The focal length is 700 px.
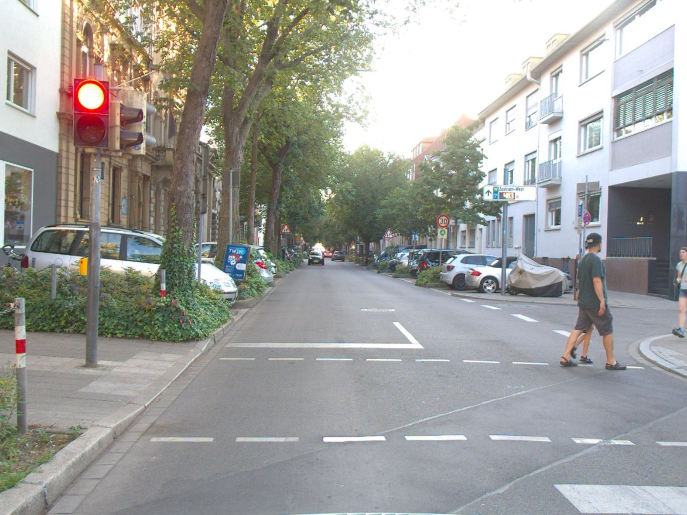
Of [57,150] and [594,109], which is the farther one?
[594,109]

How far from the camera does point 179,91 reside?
38.2 feet

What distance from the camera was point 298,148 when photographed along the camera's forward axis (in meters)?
37.1

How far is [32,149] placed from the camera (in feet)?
66.4

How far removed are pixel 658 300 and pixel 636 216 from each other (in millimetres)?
6705

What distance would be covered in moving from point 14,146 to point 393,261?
106ft

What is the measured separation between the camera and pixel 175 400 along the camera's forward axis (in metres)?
7.15

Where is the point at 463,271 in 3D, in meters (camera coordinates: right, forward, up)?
(4.87, 28.53, -0.54)

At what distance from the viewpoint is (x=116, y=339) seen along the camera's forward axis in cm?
1045

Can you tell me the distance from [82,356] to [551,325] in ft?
30.5

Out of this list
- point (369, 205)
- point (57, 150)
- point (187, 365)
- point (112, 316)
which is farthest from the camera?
point (369, 205)

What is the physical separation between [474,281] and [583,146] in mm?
9823

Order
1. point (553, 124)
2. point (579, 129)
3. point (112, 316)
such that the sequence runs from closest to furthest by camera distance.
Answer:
point (112, 316) → point (579, 129) → point (553, 124)

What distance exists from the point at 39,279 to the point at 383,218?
42.4 m

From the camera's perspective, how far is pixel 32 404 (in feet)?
17.1

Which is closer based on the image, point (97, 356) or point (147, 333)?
point (97, 356)

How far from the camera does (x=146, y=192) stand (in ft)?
109

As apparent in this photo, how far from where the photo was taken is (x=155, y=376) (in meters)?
8.19

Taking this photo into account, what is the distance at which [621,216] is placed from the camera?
2829 centimetres

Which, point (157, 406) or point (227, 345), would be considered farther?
point (227, 345)

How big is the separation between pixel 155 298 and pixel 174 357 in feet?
6.87

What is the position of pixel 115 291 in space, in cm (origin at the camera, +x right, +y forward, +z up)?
(-372, 1150, -52)

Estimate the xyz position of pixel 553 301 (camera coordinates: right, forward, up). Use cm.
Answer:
(650, 2174, -128)
